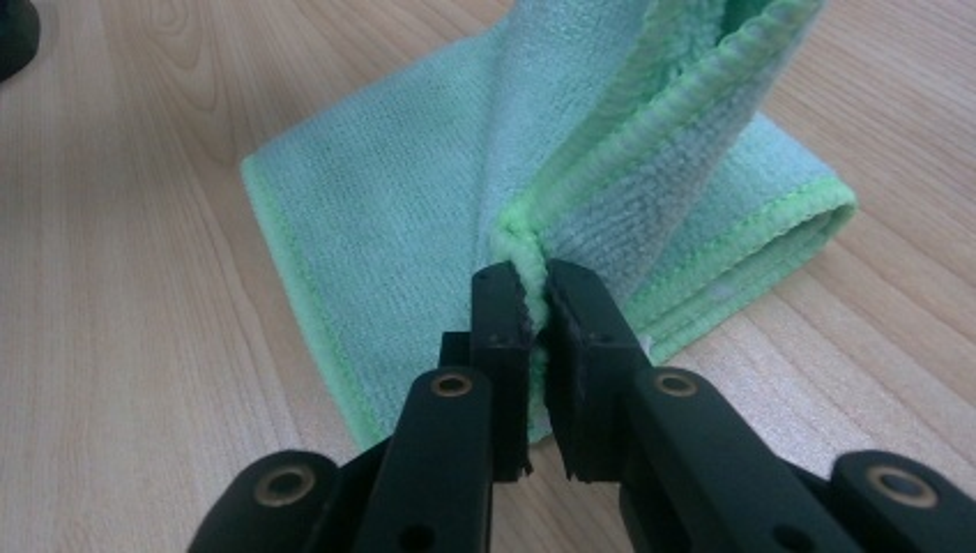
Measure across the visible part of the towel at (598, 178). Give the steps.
True size ≈ 12.4 cm
Opposite edges: (278, 272), (775, 127)
Apparent size = √((775 − 278)² + (272 − 127)²) = 518 px
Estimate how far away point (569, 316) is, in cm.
7.8
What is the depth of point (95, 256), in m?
0.180
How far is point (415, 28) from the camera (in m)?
0.199
